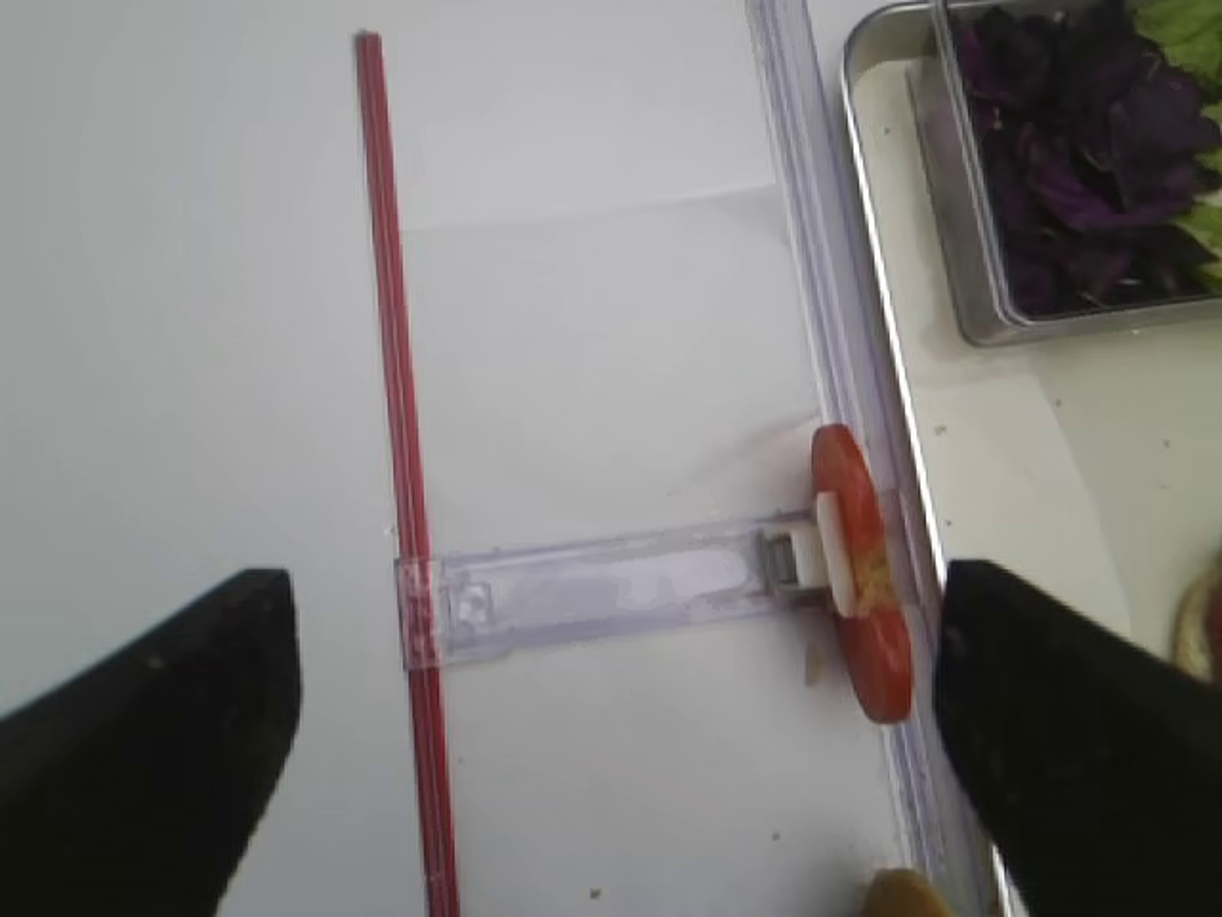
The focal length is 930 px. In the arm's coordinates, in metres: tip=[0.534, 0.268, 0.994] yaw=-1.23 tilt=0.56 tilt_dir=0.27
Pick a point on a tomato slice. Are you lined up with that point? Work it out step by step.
Tomato slice: pixel (875, 640)
Where the gripper would land: (586, 602)
Offset right in the picture ≈ 0.087 m
Offset up in the picture ≈ -0.011 m
Picture right, in the arm's axes = (cos(yaw), sin(yaw)) = (cos(-1.23), sin(-1.23)) = (0.334, -0.942)
Picture up, in the arm's axes = (-sin(yaw), cos(yaw)) = (0.942, 0.334)
Move = offset right × picture right + offset up × picture up = 0.087 × (0.334, -0.942) + (-0.011) × (0.942, 0.334) = (0.019, -0.086) m
New position = tip + move = (0.534, 0.268) + (0.019, -0.086) = (0.553, 0.182) m
Length of the move = √(0.019² + (-0.086)²) = 0.088 m
Lined up (within 0.02 m)? 0.088 ≥ 0.02, so no
